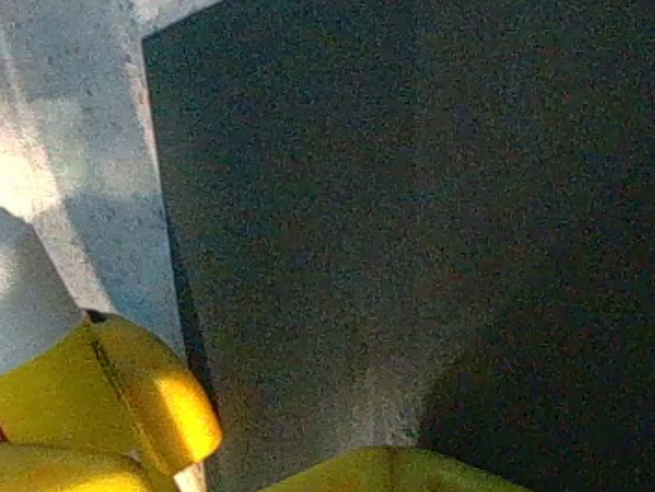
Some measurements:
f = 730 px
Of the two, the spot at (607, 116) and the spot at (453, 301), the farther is the spot at (453, 301).
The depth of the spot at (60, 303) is 12 cm.
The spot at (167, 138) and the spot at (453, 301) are 8 cm apart.
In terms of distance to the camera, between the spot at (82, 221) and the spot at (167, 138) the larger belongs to the spot at (82, 221).
